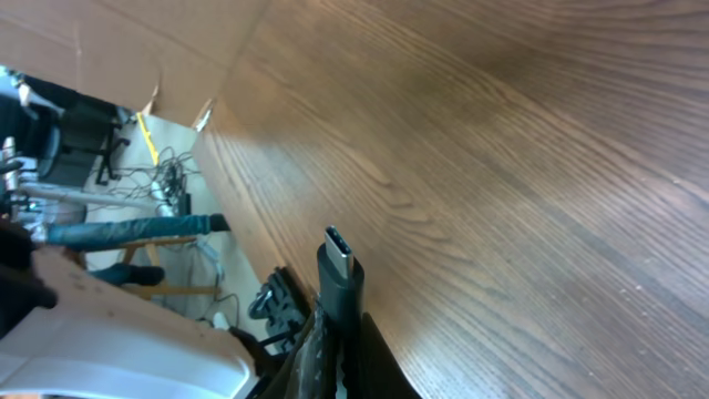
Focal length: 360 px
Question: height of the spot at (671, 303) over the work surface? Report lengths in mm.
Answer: About 0 millimeters

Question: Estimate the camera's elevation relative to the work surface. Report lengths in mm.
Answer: About 369 millimeters

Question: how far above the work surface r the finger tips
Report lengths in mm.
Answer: About 291 millimeters

